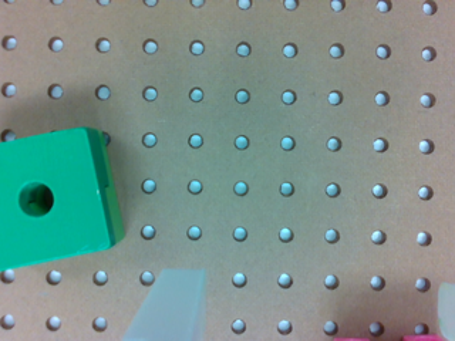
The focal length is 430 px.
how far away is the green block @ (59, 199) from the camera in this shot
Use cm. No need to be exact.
about 21 cm
